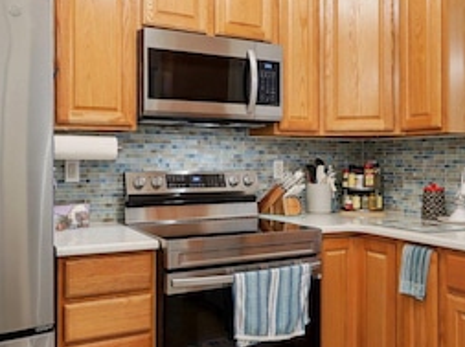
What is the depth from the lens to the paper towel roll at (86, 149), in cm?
222.1
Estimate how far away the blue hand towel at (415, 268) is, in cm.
215.4
